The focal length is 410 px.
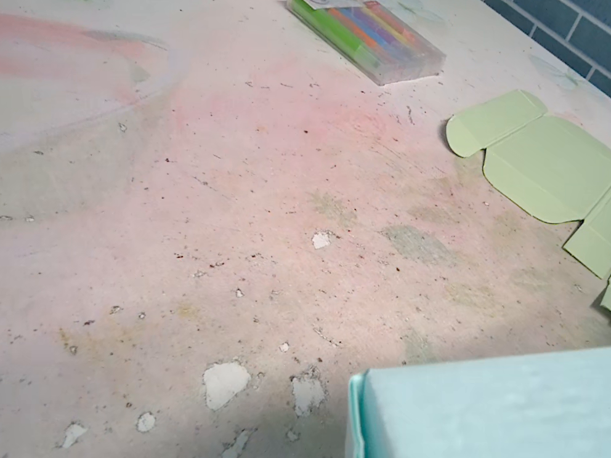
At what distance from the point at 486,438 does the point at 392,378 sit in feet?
0.072

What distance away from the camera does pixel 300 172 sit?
0.295 m

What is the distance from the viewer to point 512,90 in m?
0.473

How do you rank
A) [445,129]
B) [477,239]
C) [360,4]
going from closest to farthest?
[477,239]
[445,129]
[360,4]

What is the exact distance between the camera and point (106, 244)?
0.730 feet

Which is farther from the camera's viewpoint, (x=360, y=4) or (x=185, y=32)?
(x=360, y=4)

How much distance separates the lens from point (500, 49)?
0.584 m

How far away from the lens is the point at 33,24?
0.353 meters

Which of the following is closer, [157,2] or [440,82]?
[157,2]

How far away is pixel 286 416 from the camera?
6.71 inches

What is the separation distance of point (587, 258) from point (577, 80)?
0.397 metres

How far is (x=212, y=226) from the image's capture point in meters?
0.244

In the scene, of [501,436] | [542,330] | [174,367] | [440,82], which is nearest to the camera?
[501,436]

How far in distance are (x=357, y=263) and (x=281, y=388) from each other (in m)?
0.089

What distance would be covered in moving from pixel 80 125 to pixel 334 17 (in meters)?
0.269

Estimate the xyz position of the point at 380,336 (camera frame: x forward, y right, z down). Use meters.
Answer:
(0.208, 0.040, 0.053)

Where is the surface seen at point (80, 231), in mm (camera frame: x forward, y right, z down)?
(226, -107, 4)

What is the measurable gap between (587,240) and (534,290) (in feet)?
0.316

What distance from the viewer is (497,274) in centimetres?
25.8

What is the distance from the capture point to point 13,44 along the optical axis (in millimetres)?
331

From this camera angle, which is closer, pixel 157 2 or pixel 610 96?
pixel 157 2

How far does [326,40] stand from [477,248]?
0.274m

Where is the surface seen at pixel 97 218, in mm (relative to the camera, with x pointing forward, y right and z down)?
(233, -102, -2)
